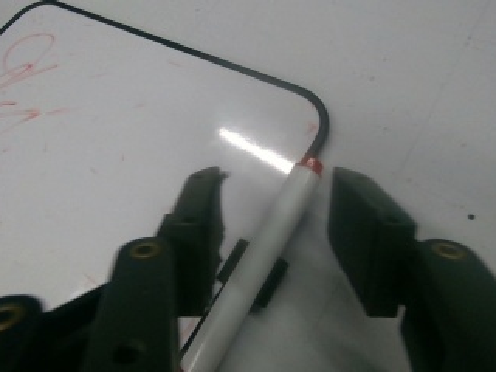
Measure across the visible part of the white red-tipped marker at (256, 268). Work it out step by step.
Real span ≈ 1.0 cm
Endpoints: (240, 259), (269, 275)
Apparent span = √((269 - 240)² + (275 - 259)²) = 33 px
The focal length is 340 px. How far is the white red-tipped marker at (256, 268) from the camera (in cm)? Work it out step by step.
Distance = focal length · real span / apparent span = 340 · 1.0 / 33 = 10.3 cm
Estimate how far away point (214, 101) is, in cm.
14.6
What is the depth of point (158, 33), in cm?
17.7
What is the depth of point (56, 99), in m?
0.166
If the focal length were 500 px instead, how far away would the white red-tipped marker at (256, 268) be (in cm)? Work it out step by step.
Distance = focal length · real span / apparent span = 500 · 1.0 / 33 = 15.2 cm
